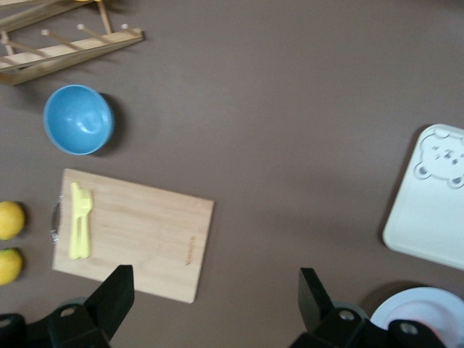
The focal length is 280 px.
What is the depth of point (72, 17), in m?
0.573
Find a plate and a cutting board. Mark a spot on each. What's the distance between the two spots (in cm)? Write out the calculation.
Plate: at (433, 307), depth ≈ 59.1 cm
Cutting board: at (150, 228), depth ≈ 60.6 cm
Difference in the image plane ≈ 62.6 cm
Depth difference = 60.6 − 59.1 = 1.5 cm
Straight-line distance = √(difference in the image plane² + depth difference²) = √(62.6² + 1.5²) = 62.6 cm
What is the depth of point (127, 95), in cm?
58.5
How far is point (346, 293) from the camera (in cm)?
61.1
